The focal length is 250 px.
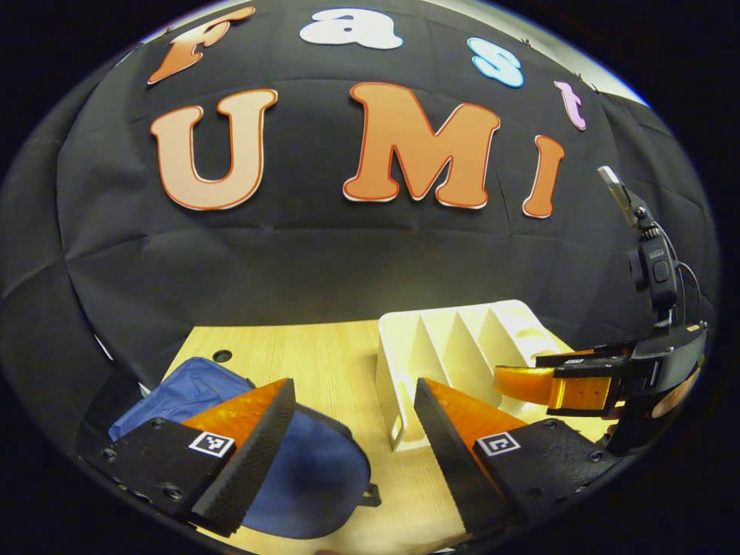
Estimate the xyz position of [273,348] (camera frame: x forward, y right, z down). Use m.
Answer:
(0.614, -0.264, 0.222)

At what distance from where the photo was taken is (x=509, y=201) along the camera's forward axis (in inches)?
22.49

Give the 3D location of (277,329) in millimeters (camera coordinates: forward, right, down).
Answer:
(689, -276, 177)

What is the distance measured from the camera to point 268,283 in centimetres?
60.8

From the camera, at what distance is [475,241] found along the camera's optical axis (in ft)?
2.095

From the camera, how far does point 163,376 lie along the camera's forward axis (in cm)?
57.4

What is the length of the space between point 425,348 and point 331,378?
9.69 inches

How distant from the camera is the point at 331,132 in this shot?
414 mm

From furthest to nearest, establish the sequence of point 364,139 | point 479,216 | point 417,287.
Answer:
point 417,287, point 479,216, point 364,139

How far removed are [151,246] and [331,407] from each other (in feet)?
2.135

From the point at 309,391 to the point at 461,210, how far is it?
617 millimetres

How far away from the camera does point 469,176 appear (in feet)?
1.703

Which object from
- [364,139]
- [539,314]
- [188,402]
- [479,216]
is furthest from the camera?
[539,314]

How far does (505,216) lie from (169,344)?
1.127 metres

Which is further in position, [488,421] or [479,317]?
[479,317]

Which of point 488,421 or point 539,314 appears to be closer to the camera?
point 488,421

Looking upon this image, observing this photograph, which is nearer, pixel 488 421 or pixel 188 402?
pixel 488 421

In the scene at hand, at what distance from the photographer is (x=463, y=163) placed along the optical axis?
496 mm

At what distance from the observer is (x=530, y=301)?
0.845m

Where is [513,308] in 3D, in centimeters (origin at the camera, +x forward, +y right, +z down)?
(49.5, 33.2, 7.7)

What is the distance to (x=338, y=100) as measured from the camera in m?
0.373

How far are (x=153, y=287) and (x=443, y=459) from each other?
0.799 metres

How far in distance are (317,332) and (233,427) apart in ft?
2.080
